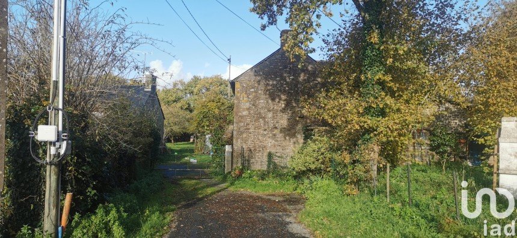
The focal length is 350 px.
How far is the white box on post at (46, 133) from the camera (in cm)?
542.6
